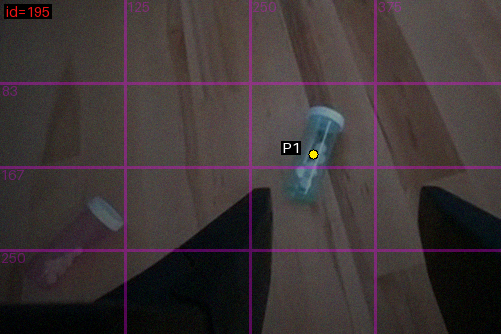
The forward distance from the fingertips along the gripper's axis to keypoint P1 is 0.195 m.
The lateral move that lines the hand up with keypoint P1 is 0.007 m to the left.
